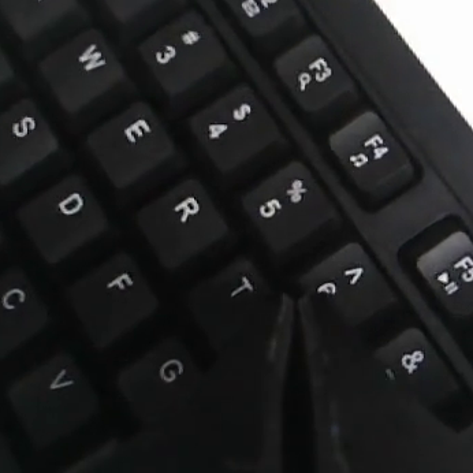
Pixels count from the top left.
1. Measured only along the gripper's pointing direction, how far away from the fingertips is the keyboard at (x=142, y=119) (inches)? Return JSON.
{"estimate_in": 1.2}
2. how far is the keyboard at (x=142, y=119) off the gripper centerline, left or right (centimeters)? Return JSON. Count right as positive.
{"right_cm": -3.0}
